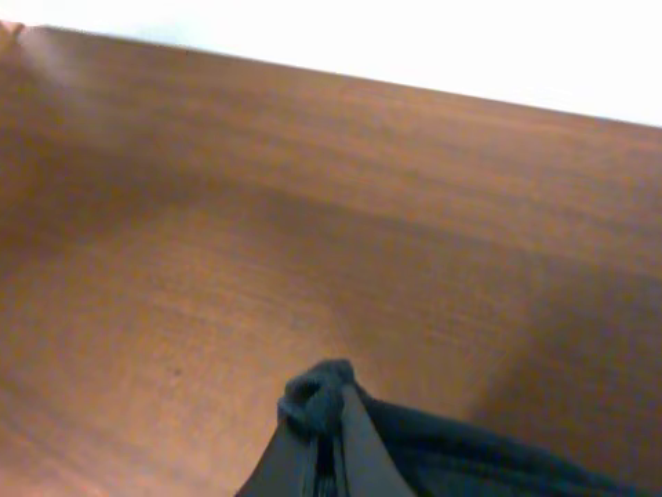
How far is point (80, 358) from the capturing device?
35.7cm

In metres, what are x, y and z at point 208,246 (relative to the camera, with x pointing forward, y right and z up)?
(0.387, -0.106, 0.002)

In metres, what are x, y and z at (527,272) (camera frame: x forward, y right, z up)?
(0.349, 0.153, -0.019)

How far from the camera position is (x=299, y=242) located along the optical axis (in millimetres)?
380

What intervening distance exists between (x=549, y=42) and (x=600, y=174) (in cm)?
11.8

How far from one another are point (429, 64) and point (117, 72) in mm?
337

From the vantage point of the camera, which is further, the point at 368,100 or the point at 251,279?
the point at 368,100

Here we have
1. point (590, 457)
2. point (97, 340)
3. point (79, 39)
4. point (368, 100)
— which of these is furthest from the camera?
point (79, 39)

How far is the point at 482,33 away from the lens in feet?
1.22

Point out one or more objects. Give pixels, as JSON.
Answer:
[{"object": "T-shirt", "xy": [319, 394]}]

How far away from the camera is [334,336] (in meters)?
0.34

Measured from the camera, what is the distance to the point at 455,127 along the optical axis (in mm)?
414

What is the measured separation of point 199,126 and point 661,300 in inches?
16.77

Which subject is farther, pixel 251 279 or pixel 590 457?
pixel 251 279

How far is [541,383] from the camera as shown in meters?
0.32

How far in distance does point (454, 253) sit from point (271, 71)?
27.1 cm

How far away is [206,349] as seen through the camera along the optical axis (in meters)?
0.35

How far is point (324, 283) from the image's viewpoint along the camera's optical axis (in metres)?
0.36
